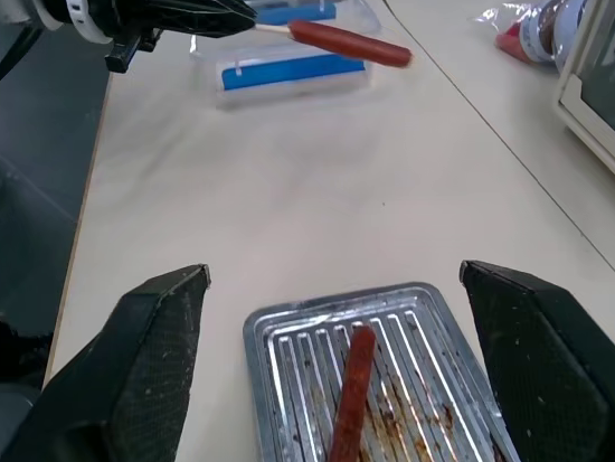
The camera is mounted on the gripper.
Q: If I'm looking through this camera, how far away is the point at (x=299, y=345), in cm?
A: 26.7 cm
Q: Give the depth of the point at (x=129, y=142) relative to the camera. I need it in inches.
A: 15.8 in
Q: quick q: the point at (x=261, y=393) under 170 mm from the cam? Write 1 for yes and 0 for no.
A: 0
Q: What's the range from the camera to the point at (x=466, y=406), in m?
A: 0.240 m
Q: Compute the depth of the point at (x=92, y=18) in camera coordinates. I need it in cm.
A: 30.9 cm
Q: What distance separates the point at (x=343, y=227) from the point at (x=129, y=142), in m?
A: 0.213 m
